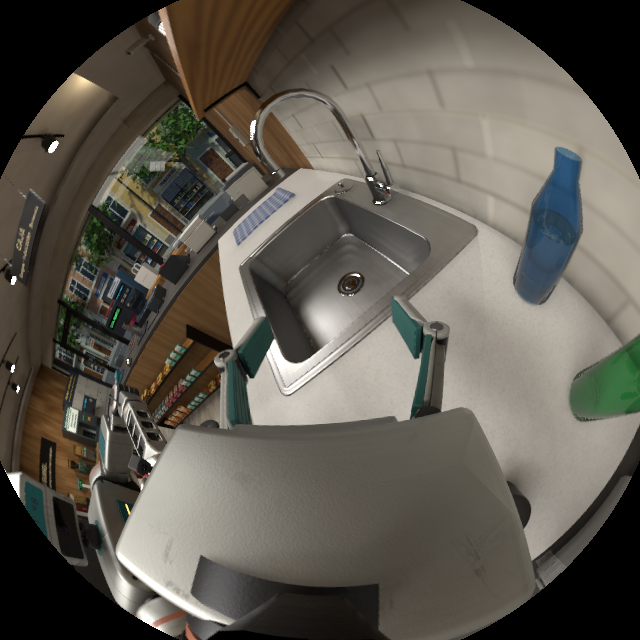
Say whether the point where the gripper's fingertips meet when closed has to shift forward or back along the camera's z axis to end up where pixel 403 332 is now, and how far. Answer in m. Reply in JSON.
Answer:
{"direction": "back", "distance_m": 0.027}

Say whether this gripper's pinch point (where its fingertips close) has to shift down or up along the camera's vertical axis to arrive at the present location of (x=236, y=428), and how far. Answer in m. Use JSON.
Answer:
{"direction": "down", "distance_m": 0.033}

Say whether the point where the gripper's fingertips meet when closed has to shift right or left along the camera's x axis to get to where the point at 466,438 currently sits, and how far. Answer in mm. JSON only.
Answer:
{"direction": "right", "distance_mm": 27}

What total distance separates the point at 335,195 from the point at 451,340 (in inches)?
22.39

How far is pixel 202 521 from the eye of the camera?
0.026 m

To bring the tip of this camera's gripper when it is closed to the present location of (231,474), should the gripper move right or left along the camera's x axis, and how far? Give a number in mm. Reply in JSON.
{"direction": "left", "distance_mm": 30}

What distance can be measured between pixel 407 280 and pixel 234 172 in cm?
249.1

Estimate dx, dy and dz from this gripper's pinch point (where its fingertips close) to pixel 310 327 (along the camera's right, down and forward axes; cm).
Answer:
(-3.7, 1.9, 46.6)

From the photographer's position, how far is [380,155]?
32.4 centimetres

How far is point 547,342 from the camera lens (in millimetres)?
175

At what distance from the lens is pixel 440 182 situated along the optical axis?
0.329 m

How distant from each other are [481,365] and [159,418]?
100.73 inches

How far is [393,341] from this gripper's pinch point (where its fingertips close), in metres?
0.180

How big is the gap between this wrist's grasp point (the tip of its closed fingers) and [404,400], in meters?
0.182

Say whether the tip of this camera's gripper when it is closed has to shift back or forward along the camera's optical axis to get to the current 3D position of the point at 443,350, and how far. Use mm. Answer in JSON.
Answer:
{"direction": "back", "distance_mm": 69}

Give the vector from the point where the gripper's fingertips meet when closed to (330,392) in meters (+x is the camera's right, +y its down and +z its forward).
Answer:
(0.009, 0.114, 0.157)

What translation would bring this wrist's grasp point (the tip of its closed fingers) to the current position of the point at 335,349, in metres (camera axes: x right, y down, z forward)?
(0.019, 0.047, 0.186)

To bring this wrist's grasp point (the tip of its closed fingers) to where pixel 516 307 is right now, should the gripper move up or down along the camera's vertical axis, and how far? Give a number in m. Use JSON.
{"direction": "up", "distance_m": 0.023}

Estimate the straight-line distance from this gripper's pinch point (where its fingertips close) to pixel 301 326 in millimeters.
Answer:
487

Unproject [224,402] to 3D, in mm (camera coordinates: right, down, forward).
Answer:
(-47, 40, 90)
